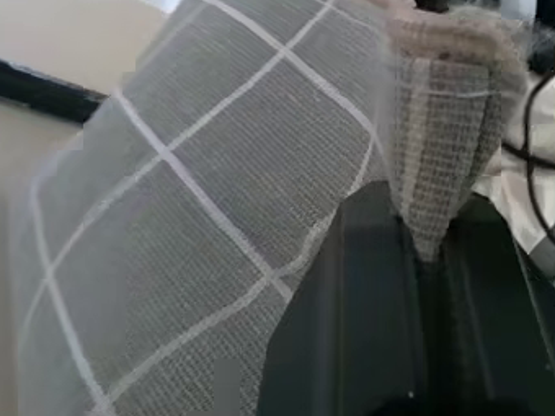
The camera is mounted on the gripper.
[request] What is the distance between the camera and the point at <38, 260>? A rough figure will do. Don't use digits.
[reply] One hundred ninety-one millimetres.
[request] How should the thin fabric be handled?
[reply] Gently, without pulling hard
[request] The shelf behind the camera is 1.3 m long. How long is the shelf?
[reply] 1.3 m
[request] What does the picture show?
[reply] A dark gripper holds a bunched piece of thin, sheer grey fabric with crossing white lines, with a dark cable at the right.
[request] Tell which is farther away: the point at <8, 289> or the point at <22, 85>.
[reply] The point at <22, 85>.
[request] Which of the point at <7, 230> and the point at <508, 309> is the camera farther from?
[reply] The point at <7, 230>.
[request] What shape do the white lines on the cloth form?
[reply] Roughly diamond-shaped checks
